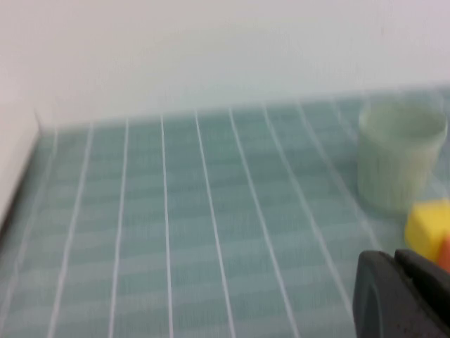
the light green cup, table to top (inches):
3.8
